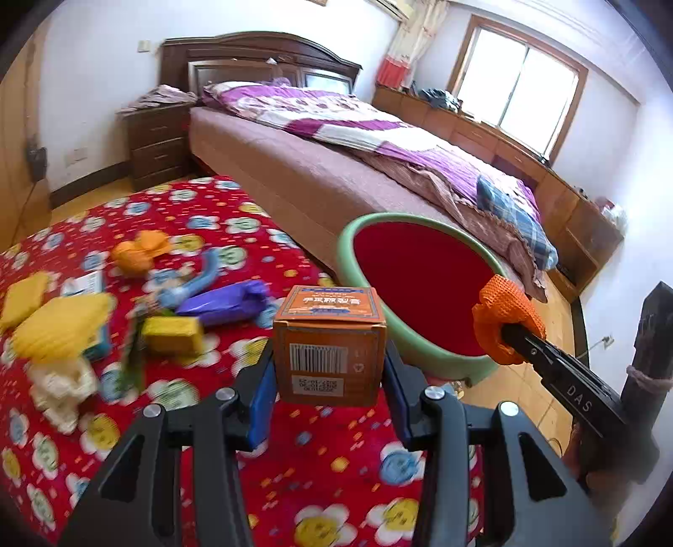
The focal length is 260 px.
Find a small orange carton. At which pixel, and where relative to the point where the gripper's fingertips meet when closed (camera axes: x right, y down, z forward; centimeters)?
(330, 345), offset (-0.1, -1.0, -3.9)

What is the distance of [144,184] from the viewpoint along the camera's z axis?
121.3 cm

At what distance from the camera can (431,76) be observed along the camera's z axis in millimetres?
2381

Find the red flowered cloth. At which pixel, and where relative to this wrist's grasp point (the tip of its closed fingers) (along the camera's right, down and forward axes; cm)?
(202, 211), offset (-17.0, -12.2, 16.5)

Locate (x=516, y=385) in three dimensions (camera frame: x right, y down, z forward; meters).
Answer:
(0.813, 0.476, 0.863)

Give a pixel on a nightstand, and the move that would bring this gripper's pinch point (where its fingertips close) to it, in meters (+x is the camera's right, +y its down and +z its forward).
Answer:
(157, 143), offset (-1.045, -0.835, 0.990)

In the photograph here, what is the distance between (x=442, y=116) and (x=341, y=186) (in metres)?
2.527

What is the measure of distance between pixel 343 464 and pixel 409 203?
70.9 cm

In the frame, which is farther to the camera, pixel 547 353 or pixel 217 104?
pixel 217 104

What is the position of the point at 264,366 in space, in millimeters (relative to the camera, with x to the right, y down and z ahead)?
(-24, 31, 86)

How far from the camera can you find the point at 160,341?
14.9 centimetres

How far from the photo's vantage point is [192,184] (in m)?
0.342

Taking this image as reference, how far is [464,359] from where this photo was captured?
0.667 feet

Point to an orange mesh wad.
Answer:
(141, 250)

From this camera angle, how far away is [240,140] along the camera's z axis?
95.0cm

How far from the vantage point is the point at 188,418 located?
6.2cm

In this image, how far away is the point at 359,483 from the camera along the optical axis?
130mm

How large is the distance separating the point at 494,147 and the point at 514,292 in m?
2.869

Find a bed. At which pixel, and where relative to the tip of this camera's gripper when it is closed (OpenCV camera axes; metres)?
(336, 168), offset (0.010, -0.392, 0.665)

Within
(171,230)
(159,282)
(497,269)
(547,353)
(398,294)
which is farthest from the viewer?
(398,294)

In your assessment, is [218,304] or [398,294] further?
[398,294]

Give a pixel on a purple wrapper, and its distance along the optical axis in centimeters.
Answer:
(227,301), 18.5 centimeters

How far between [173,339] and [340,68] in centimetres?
292.0
